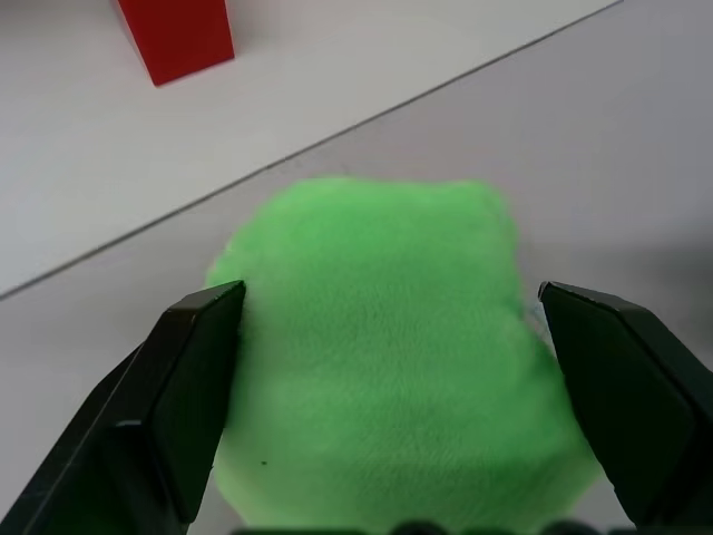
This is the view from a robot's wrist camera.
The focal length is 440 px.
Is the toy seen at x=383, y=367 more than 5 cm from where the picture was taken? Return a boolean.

true

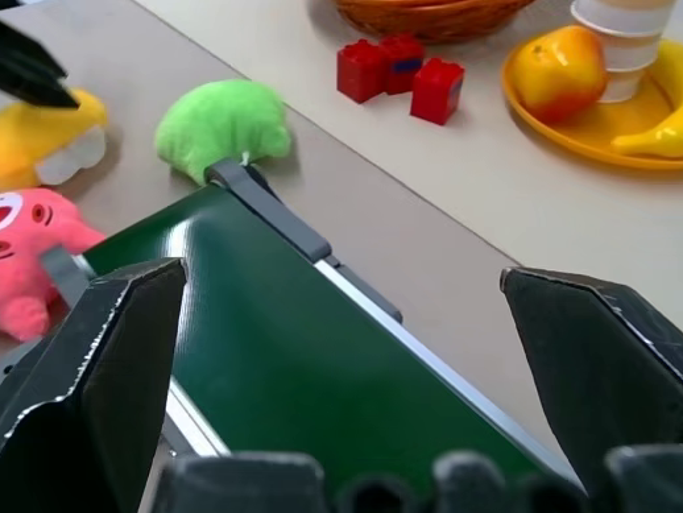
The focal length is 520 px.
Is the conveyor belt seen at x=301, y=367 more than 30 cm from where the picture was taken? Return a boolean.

false

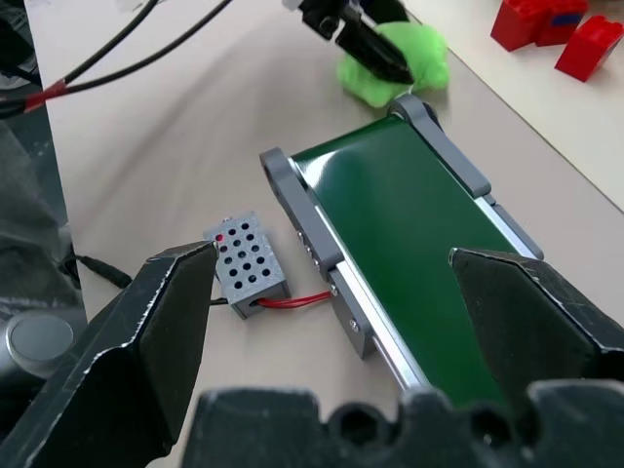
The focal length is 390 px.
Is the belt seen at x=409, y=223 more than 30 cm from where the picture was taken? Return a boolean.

false

